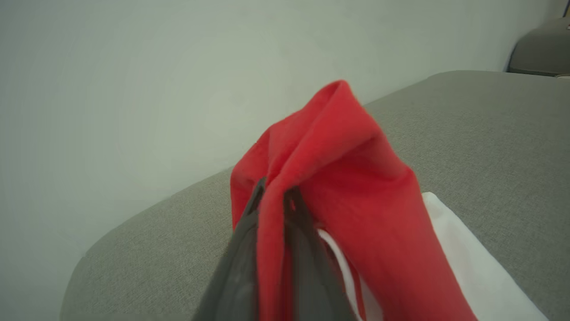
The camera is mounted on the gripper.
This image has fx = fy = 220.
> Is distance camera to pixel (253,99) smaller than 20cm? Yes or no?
No.
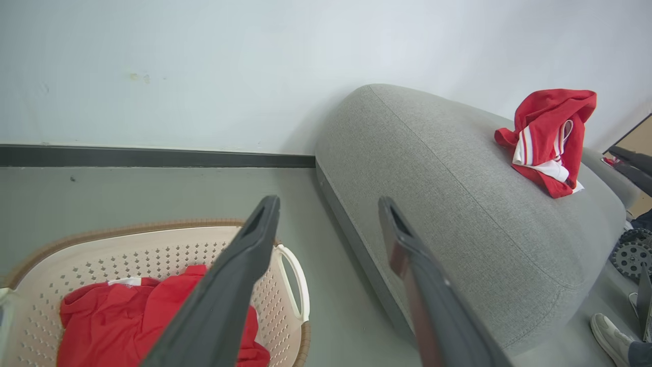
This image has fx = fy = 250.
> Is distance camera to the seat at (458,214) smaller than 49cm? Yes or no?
Yes.
